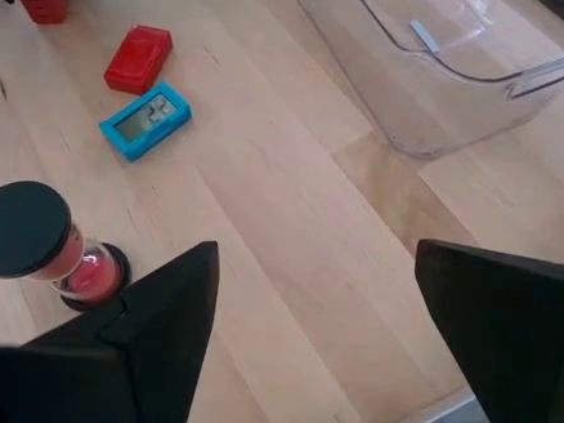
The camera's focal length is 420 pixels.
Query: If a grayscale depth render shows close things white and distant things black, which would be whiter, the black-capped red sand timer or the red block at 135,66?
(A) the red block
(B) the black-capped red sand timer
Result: B
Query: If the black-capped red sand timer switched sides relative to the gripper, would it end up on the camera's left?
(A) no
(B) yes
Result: A
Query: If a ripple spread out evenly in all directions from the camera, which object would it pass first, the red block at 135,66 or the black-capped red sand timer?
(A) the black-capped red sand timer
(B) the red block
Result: A
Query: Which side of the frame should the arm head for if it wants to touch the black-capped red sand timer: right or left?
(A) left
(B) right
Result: A
